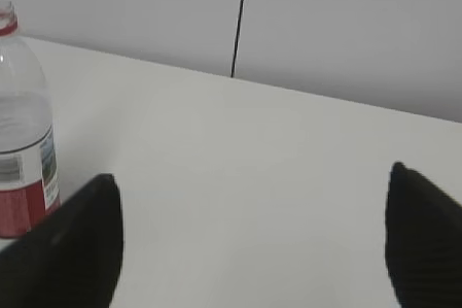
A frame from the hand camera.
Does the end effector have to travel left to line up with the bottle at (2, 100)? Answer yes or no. yes
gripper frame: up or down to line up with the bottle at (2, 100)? Down.
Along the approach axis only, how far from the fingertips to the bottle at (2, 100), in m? 0.22 m.
